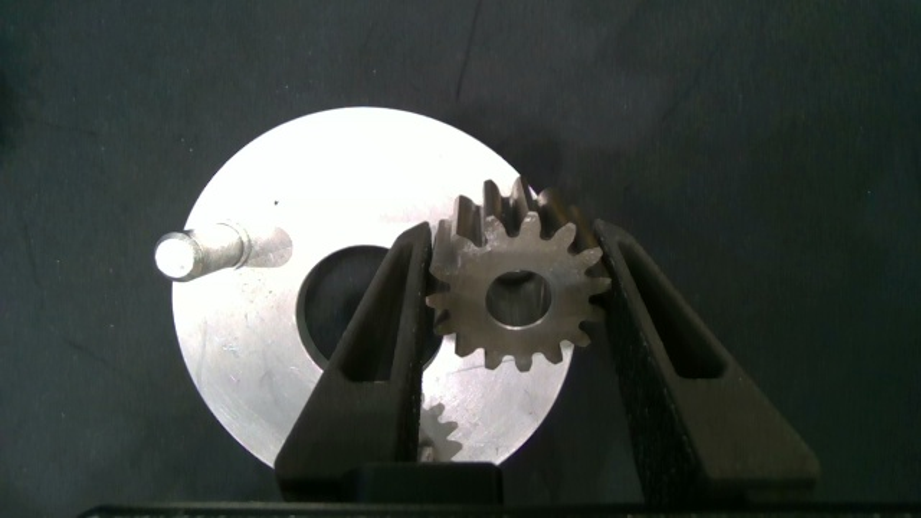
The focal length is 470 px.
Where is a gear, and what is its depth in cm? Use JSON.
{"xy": [515, 288], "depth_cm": 11.1}
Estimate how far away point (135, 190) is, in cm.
16.2
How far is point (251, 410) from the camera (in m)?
0.169
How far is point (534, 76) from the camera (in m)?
0.148
